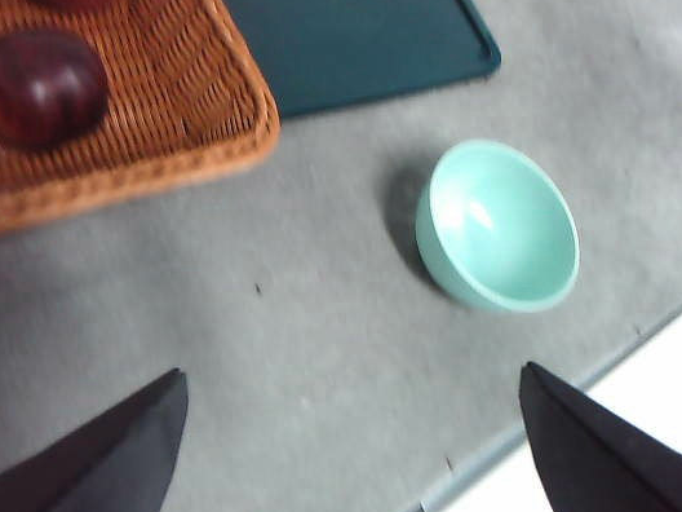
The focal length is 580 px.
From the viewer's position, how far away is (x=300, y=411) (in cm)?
34.2

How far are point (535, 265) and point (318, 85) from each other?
0.681 ft

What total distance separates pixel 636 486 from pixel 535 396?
0.109 feet

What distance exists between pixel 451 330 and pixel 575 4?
1.437 ft

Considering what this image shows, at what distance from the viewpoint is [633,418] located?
1.464 feet

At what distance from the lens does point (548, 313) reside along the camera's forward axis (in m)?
0.451

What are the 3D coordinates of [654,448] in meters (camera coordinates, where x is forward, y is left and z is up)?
(0.086, -0.046, -0.028)

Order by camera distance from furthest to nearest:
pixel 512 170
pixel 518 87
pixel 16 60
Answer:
pixel 518 87
pixel 512 170
pixel 16 60

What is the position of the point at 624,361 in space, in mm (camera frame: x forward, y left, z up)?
(469, -227, -84)

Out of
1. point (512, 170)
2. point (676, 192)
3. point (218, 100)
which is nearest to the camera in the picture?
point (218, 100)

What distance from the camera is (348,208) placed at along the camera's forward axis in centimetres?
40.8

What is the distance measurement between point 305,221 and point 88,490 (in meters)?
0.308

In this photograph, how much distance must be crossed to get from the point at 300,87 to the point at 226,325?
18.7 centimetres

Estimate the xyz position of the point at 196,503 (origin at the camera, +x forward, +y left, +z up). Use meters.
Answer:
(0.303, 0.073, -0.125)

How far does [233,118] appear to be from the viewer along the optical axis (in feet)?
1.123

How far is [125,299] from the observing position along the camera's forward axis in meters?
0.325

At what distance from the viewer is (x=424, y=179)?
450mm

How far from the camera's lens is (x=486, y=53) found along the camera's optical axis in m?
0.531

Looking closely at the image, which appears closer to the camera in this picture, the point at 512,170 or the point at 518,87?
the point at 512,170

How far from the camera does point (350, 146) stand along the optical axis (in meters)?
0.430

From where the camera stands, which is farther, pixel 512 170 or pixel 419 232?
pixel 512 170

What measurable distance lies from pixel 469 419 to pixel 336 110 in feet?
0.784
